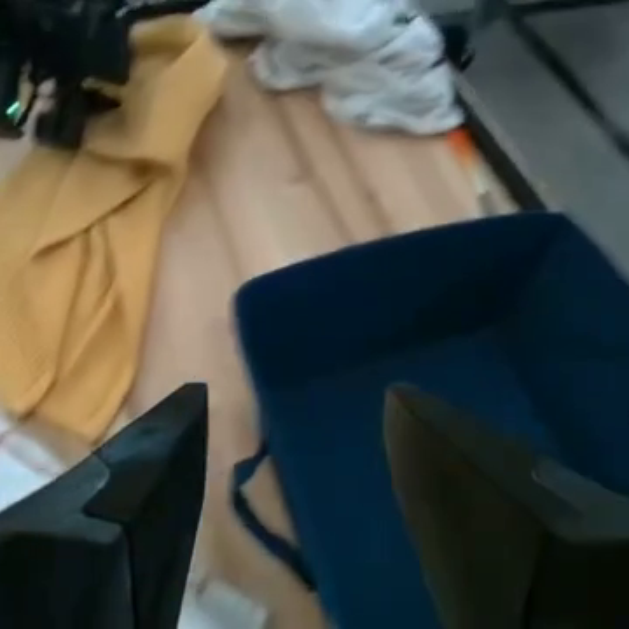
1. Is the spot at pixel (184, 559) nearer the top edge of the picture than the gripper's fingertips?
No
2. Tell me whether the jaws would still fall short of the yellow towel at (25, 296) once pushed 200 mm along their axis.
Yes
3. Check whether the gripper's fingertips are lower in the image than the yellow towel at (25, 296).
Yes
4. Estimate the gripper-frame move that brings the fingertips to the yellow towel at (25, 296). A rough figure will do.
21 cm left, 10 cm down, 38 cm forward
